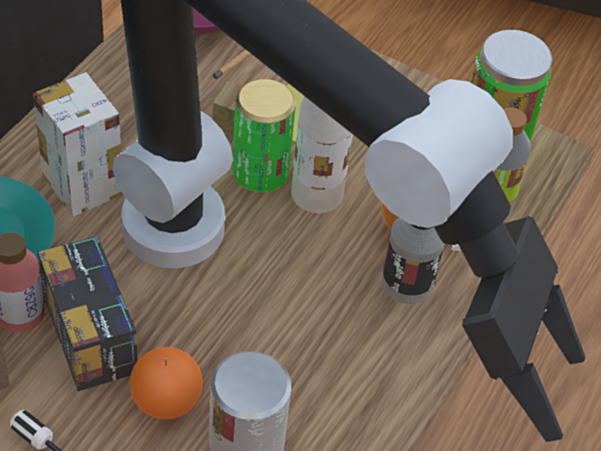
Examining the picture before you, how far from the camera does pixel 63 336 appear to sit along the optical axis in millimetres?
1283

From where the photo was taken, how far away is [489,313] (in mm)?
1040

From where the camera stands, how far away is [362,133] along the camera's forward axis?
1.06 m

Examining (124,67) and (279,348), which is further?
(124,67)

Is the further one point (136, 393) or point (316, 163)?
point (316, 163)

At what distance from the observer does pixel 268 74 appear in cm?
160.1

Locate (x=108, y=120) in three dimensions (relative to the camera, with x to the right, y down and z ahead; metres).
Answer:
(-0.202, -0.110, 1.357)

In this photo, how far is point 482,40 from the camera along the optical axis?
2974mm

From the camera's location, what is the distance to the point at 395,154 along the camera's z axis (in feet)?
3.36

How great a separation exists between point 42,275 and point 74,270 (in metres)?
0.04

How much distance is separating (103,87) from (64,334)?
403 mm

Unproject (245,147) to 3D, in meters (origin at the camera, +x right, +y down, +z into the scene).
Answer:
(-0.060, -0.085, 1.424)

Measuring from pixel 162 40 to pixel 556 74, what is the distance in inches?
73.89

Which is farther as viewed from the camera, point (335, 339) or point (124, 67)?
point (124, 67)

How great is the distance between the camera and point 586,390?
7.816 feet

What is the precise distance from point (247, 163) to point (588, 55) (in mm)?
1719

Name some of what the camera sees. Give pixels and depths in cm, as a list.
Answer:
- bottle (411,262): 133.7 cm
- screwdriver (32,430): 123.5 cm

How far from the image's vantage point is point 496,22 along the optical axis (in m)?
3.02
